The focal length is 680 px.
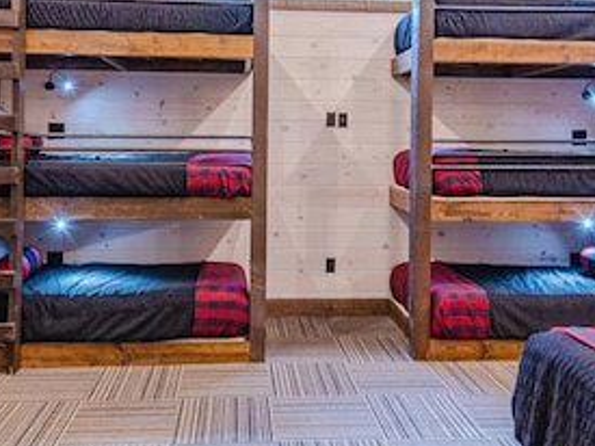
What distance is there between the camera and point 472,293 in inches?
156

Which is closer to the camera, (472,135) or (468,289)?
(468,289)

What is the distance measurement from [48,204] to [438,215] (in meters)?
2.10

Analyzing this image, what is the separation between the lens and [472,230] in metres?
4.89

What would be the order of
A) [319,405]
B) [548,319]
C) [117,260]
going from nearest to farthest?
[319,405], [548,319], [117,260]

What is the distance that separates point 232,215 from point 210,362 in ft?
2.65

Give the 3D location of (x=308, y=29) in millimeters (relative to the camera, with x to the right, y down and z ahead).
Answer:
(73, -1353, 4628)

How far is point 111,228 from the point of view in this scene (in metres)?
4.64

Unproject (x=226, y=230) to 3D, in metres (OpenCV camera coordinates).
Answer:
(-0.50, 0.04, 4.75)

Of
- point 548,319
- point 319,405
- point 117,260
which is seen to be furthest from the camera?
point 117,260

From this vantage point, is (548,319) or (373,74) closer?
(548,319)

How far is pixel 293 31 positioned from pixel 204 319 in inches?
81.9

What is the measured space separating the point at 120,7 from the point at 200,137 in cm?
128

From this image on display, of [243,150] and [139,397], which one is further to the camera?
[243,150]

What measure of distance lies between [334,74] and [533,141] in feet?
4.91

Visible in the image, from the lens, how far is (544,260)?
493 cm

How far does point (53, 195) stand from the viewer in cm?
358

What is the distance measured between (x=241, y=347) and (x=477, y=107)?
2397mm

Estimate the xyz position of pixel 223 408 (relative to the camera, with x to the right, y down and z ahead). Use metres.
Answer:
(-0.34, 0.83, 3.24)

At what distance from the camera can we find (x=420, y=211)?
3.83 m

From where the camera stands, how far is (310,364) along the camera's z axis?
383cm

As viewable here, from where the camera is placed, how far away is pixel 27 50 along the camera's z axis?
345cm

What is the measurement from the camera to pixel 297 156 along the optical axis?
4.76 m
